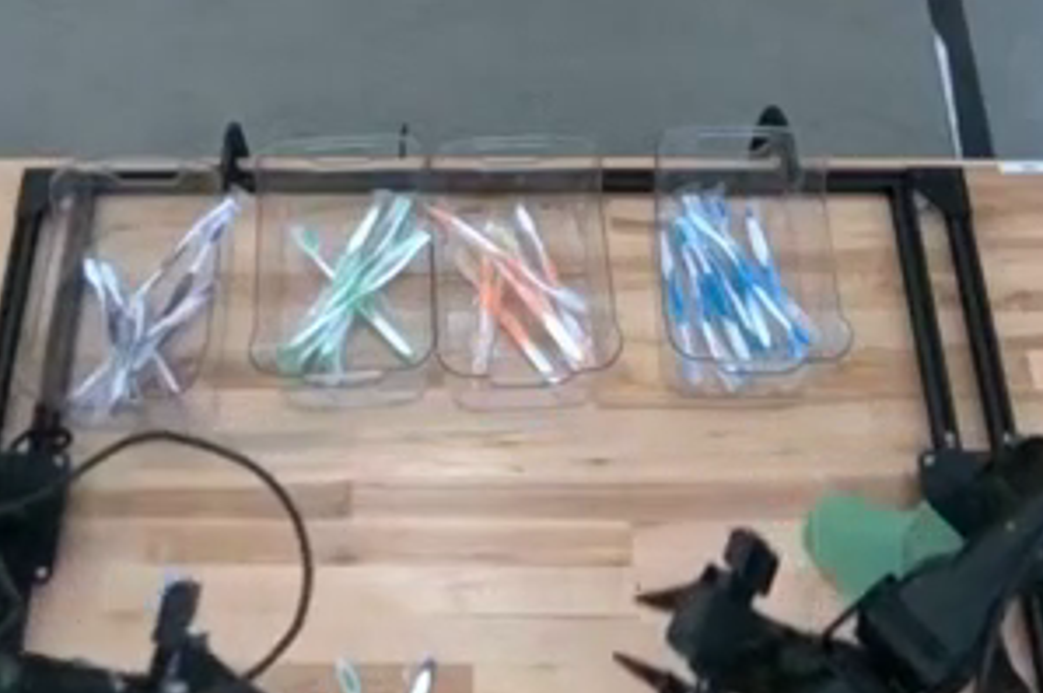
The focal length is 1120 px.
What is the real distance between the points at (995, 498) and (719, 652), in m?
0.309
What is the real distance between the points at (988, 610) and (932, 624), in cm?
3.3
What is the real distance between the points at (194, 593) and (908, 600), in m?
0.444
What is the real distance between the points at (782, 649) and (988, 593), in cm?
14.9
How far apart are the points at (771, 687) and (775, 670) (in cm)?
1.2
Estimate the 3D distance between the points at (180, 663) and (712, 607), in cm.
35.3
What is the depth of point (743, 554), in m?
0.827
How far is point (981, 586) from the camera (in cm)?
67.8
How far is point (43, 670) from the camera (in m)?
0.690
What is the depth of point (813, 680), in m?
0.718
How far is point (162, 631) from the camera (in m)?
0.683
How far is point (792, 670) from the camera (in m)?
0.757
